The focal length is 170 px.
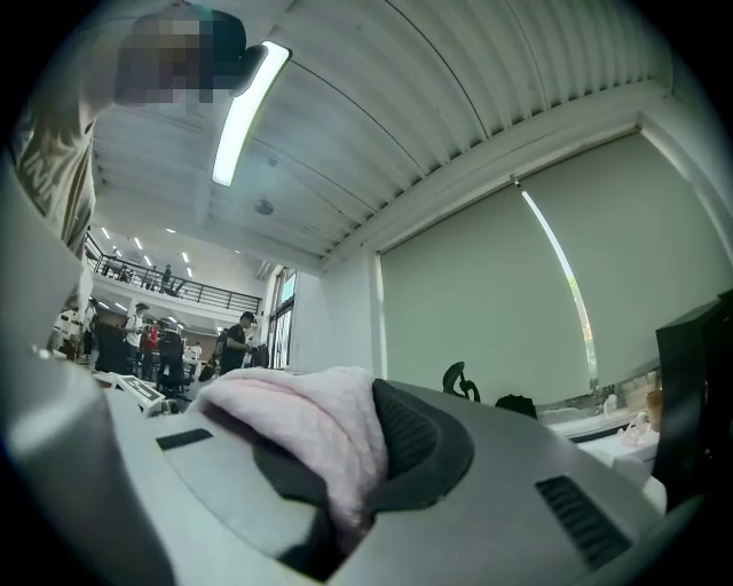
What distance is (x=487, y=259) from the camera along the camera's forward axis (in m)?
1.32

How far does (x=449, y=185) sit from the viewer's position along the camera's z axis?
4.847ft

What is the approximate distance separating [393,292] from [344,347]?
920 millimetres

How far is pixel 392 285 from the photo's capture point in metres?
2.07

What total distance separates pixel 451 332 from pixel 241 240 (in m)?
3.00

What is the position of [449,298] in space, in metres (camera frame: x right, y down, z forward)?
(0.744, 0.035, 1.512)

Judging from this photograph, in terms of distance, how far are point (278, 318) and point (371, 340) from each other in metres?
4.82

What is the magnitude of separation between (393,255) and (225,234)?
2472mm

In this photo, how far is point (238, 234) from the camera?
218.7cm

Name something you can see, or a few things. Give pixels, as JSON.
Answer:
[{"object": "fabric", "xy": [309, 434]}]

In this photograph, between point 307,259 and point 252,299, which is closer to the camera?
point 307,259

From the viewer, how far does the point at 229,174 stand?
1.06 m

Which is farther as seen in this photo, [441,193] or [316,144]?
[441,193]

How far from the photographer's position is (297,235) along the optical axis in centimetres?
245.8

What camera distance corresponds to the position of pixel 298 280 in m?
4.02

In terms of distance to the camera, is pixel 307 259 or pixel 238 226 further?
pixel 307 259

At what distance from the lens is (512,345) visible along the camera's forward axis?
1041 millimetres

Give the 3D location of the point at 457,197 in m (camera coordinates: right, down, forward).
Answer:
(0.901, -0.988, 1.515)
